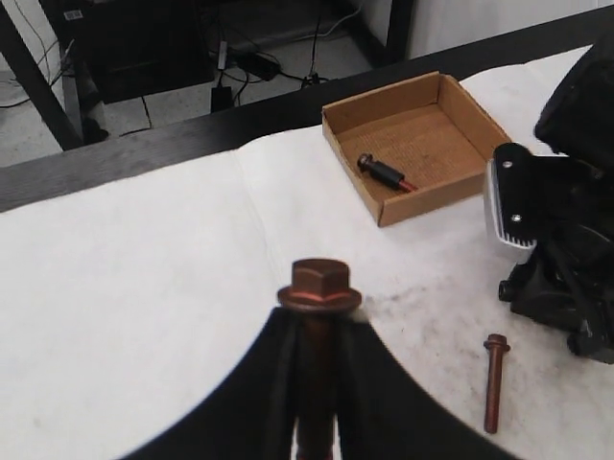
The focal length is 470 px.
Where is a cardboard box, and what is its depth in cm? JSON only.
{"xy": [451, 102], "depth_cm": 56.2}
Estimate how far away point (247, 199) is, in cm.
50.7
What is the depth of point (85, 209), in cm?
50.7
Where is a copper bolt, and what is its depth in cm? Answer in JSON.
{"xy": [318, 287], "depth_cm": 10.8}
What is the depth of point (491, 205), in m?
0.29
